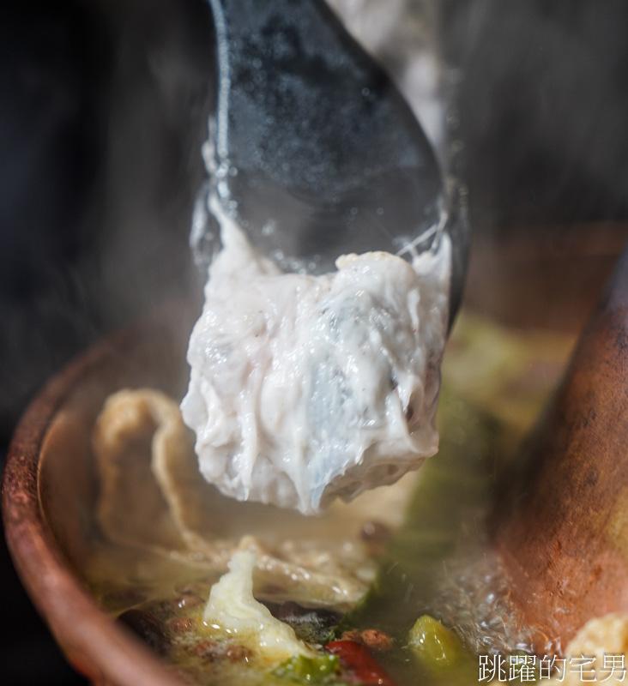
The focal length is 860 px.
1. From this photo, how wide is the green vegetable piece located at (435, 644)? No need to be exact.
1 centimeter.
